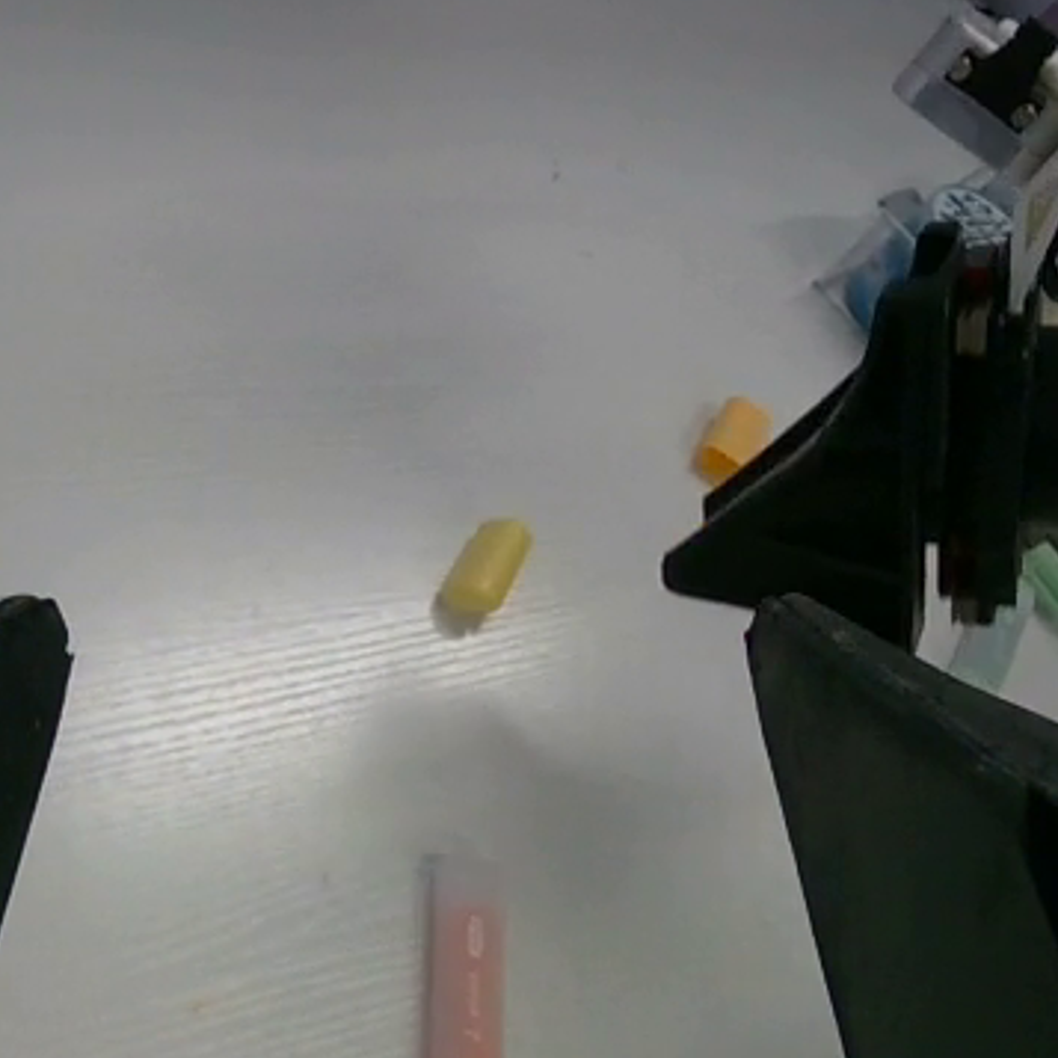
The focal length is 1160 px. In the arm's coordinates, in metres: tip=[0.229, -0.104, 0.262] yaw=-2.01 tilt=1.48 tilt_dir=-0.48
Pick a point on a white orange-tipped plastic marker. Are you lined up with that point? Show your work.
White orange-tipped plastic marker: pixel (463, 890)
Going straight down, the gripper lands at: (144, 977)
Gap right in the image: about 0.102 m
Gap up in the image: about 0.034 m
Image right, in the arm's axes = (cos(yaw), sin(yaw)) = (cos(-2.01), sin(-2.01)) = (-0.425, -0.905)
Image up, in the arm's axes = (-sin(yaw), cos(yaw)) = (0.905, -0.425)
Move = gap right * image right + gap up * image up = 0.102 * (-0.425, -0.905) + 0.034 * (0.905, -0.425) = (-0.013, -0.107) m
New position = tip + move = (0.229, -0.104) + (-0.013, -0.107) = (0.216, -0.211) m
Distance to move = sqrt((-0.013)^2 + (-0.107)^2) = 0.108 m
Lined up (within 0.02 m)? 0.108 >= 0.02, so no
